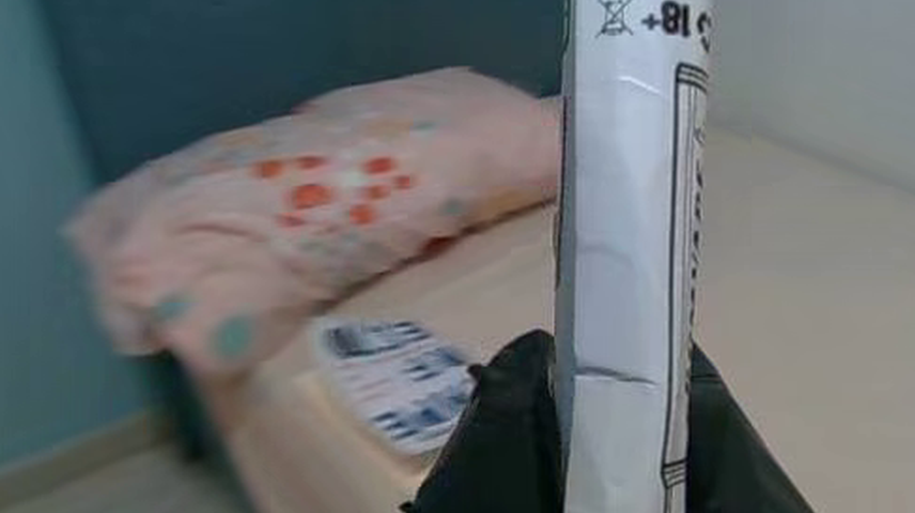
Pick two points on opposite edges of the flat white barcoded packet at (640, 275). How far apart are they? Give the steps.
Physical size: about 1.3 cm
Edges: (559, 273), (696, 278)
Size in pixels = sqrt((696 - 559)^2 + (278 - 273)^2) = 137 px
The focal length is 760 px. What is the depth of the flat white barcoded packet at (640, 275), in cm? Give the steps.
Depth = focal length * physical size / size in pixels = 760 * 1.3 / 137 = 7.2 cm
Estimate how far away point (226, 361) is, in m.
0.749
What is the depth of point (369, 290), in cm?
86.9
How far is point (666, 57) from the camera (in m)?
0.070
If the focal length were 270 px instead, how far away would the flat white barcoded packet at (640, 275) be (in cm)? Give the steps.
Depth = focal length * physical size / size in pixels = 270 * 1.3 / 137 = 2.6 cm
